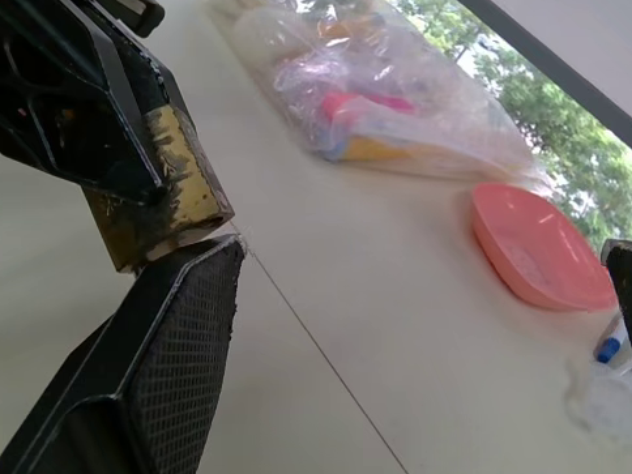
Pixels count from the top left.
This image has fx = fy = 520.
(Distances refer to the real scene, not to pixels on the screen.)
Query: How far is the spot at pixel (417, 69) from the spot at pixel (547, 35)?
Result: Approx. 325 mm
Query: Estimate how far from the lens the spot at pixel (187, 438) is.
Result: Approx. 71 mm
Query: Tell me the distance from the viewpoint to the spot at pixel (573, 255).
Result: Approx. 462 mm
Query: Give me the depth of the spot at pixel (538, 229).
Result: Approx. 468 mm
Query: If I'm looking through this camera, how far away is the spot at pixel (547, 35)?
Result: Approx. 715 mm
